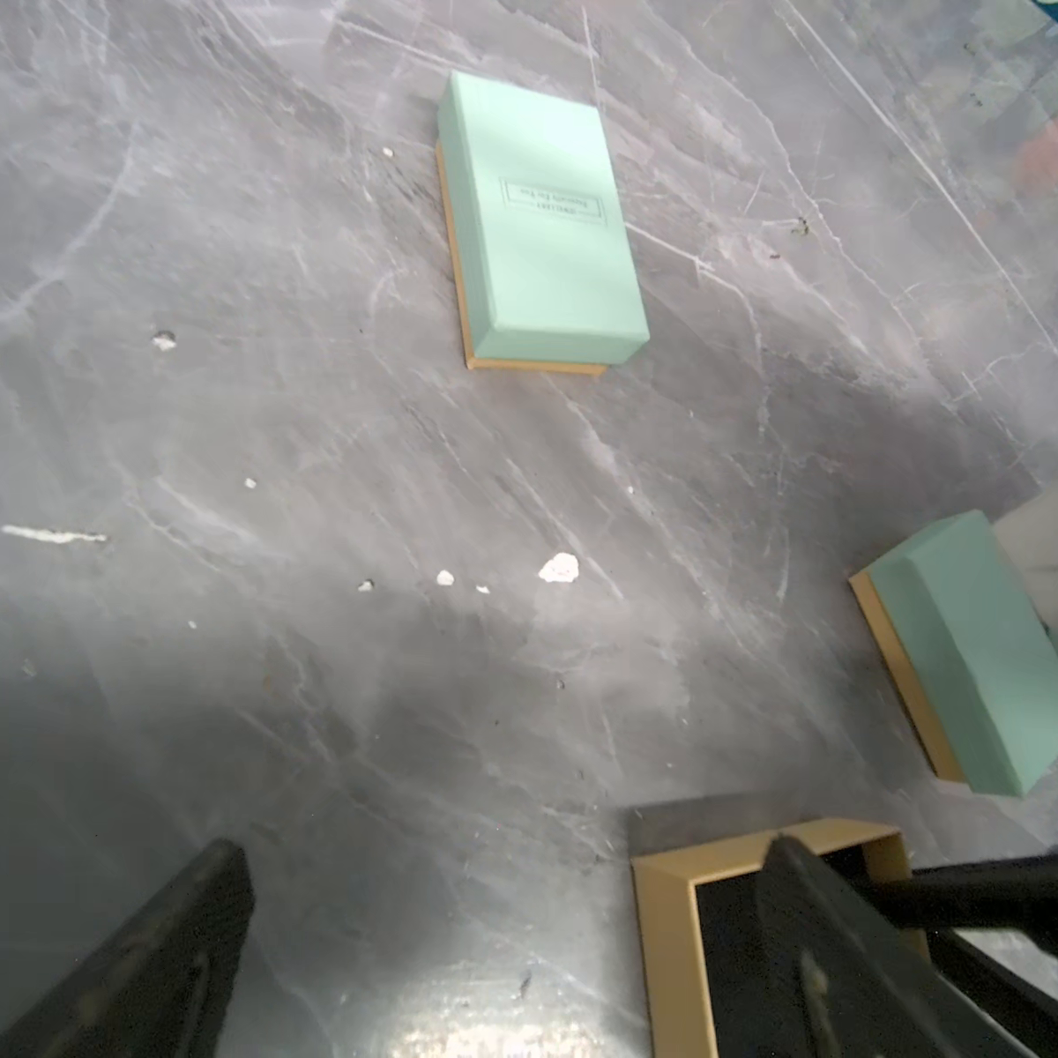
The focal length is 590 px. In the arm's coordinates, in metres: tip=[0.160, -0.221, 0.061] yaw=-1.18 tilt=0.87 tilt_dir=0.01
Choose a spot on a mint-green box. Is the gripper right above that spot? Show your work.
Mint-green box: at (554, 302)
Going straight down, the gripper lands at: (424, 825)
Offset right in the image ≈ 0.022 m
Offset up in the image ≈ 0.126 m
Image right, in the arm's axes = (cos(yaw), sin(yaw)) = (cos(-1.18), sin(-1.18)) = (0.381, -0.925)
Image up, in the arm's axes = (-sin(yaw), cos(yaw)) = (0.925, 0.381)
Move = offset right × image right + offset up × image up = 0.022 × (0.381, -0.925) + 0.126 × (0.925, 0.381) = (0.125, 0.028) m
Target = tip + move = (0.160, -0.221) + (0.125, 0.028) = (0.285, -0.193) m
Distance to move = √(0.125² + 0.028²) = 0.128 m
Lined up (within 0.02 m)? 0.128 ≥ 0.02, so no
